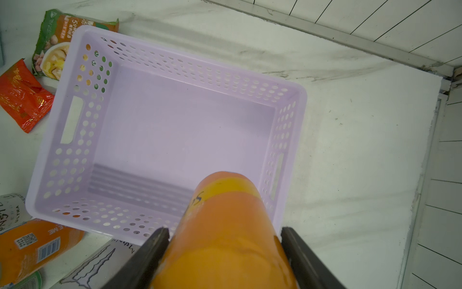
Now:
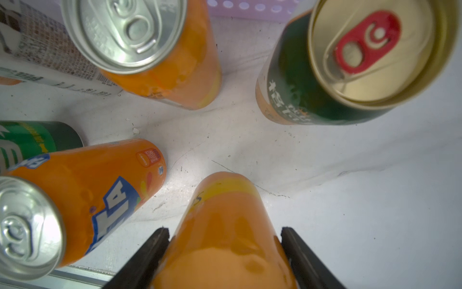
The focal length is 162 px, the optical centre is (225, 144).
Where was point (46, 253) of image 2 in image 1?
out of view
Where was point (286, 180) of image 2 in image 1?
out of view
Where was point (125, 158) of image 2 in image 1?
out of view
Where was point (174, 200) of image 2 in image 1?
out of view
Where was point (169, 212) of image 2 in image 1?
out of view
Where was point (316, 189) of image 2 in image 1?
out of view
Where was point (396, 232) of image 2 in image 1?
out of view
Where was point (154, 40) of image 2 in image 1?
out of view
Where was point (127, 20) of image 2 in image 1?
out of view
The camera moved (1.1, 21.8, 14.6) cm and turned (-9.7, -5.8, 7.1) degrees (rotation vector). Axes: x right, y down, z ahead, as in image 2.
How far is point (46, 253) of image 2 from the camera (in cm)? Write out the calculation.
Match in image 1: out of view, so can't triangulate
Depth ≈ 8.4 cm
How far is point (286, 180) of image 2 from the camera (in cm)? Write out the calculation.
Match in image 1: out of view, so can't triangulate
Depth ≈ 18.7 cm
